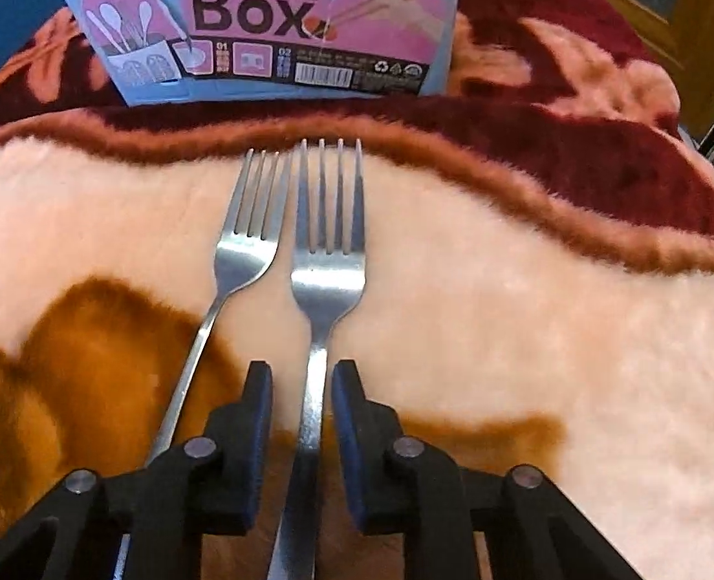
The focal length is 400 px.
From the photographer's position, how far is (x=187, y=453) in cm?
7.3

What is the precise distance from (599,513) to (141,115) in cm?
27.6

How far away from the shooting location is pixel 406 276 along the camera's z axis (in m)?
0.138

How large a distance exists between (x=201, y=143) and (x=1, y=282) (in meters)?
0.128

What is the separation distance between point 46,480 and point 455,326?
167mm

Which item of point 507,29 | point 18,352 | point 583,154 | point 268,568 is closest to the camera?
point 268,568

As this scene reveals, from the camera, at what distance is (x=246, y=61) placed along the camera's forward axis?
156 mm

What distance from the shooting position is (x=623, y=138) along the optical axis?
0.533 ft

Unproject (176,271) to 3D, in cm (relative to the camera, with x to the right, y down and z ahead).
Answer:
(-6.9, -0.7, 14.1)

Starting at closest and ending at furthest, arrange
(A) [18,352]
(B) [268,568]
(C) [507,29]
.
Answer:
(B) [268,568], (A) [18,352], (C) [507,29]

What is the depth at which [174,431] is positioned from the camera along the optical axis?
0.386ft

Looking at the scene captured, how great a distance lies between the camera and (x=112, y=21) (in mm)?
128

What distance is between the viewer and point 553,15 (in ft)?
0.691

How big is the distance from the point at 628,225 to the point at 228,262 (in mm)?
171

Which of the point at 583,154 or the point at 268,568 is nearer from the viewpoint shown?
the point at 268,568

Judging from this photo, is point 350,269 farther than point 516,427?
Yes

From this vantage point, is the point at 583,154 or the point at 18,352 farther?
the point at 583,154

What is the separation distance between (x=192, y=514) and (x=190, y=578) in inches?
0.63

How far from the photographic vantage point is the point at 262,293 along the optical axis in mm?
137

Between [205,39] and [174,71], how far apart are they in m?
0.028

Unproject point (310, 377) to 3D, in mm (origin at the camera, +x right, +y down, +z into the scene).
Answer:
(-15, 28, 125)

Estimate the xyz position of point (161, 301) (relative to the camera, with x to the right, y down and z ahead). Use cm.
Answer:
(-7.3, 0.5, 13.6)

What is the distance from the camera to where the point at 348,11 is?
0.133 meters
